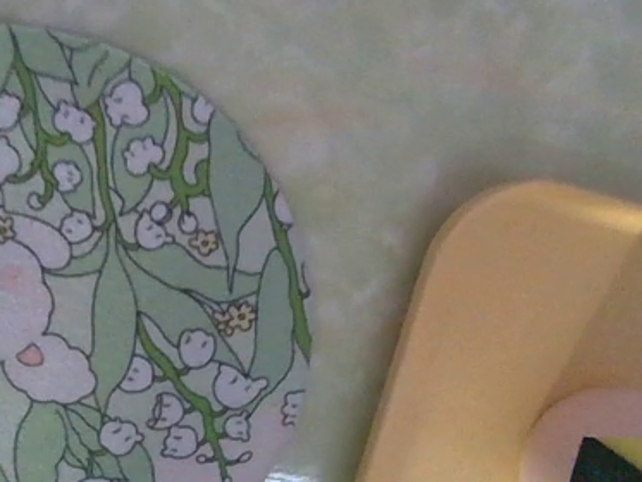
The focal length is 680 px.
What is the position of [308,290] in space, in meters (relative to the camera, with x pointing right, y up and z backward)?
(-0.004, -0.015, -0.211)

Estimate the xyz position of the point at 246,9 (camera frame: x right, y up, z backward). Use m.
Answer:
(-0.021, 0.066, -0.188)

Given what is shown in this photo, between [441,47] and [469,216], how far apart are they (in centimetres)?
5.2

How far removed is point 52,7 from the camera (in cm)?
17.4

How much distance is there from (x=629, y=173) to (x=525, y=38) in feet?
0.195

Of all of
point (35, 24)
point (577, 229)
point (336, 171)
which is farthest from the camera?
point (577, 229)

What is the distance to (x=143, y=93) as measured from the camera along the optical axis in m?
0.185

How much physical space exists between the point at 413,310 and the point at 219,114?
0.272 ft

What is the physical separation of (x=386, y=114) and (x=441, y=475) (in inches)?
4.74

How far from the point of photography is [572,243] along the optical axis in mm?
230

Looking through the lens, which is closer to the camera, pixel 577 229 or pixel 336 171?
pixel 336 171

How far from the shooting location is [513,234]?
223 mm

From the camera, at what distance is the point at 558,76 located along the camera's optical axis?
0.730ft

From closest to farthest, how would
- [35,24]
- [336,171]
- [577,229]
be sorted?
1. [35,24]
2. [336,171]
3. [577,229]

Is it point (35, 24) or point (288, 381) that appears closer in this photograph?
point (35, 24)

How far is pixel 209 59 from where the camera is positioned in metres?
0.189

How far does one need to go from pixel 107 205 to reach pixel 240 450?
0.087 meters

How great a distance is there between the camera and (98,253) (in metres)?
0.190

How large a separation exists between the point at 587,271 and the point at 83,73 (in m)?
0.172

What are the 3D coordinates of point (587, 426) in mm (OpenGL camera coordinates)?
(82, -57, -222)

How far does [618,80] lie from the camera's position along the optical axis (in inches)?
9.02

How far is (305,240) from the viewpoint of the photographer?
0.681ft

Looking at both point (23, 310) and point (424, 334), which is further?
point (424, 334)
